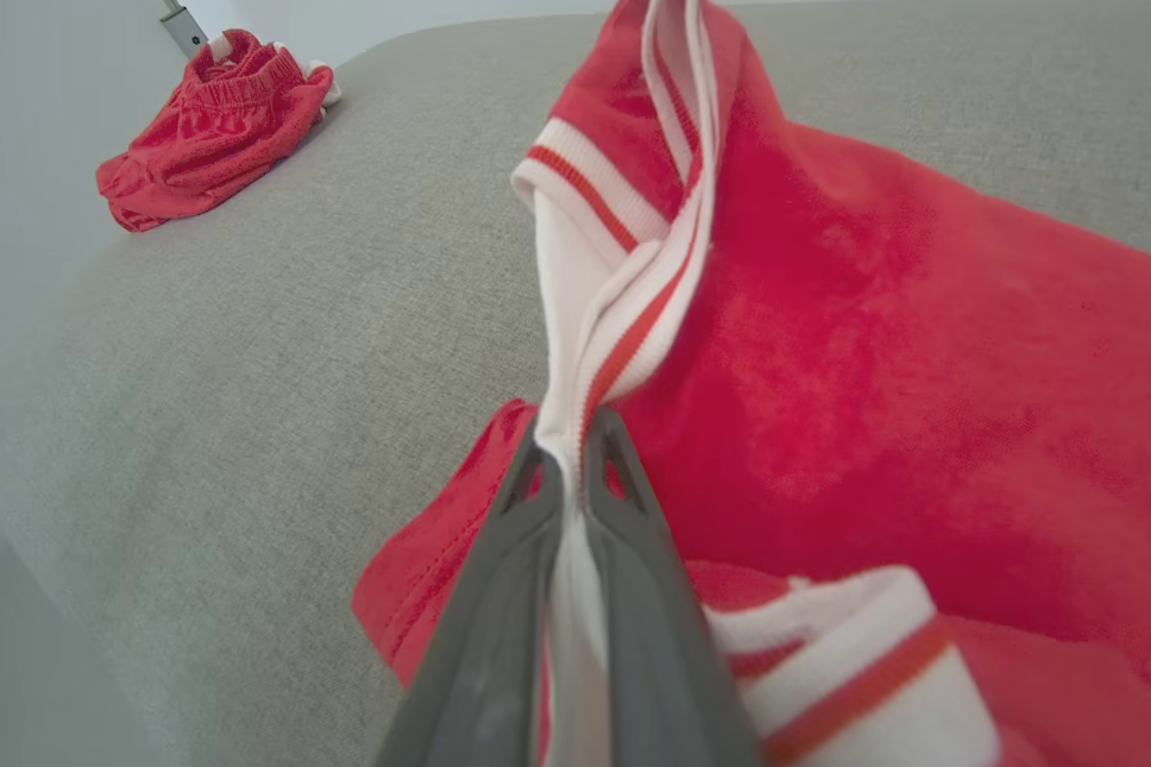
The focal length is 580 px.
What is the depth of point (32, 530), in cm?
26.7
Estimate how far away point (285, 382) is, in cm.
23.9
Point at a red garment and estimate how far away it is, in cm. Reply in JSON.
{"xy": [238, 114], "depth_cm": 35.6}
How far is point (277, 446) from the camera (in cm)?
22.1
